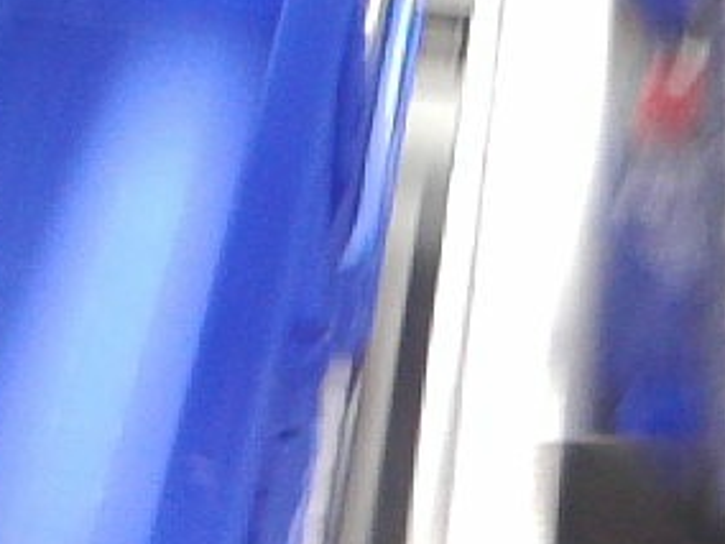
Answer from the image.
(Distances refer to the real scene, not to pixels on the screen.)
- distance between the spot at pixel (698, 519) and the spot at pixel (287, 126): 14.3 cm
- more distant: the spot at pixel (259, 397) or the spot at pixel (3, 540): The spot at pixel (3, 540)
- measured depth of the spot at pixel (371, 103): 34.9 cm
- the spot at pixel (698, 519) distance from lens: 10.5 cm
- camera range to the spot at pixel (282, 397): 23.5 cm
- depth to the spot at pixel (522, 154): 45.6 cm
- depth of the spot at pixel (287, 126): 23.4 cm
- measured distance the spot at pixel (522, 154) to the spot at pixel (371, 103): 11.9 cm
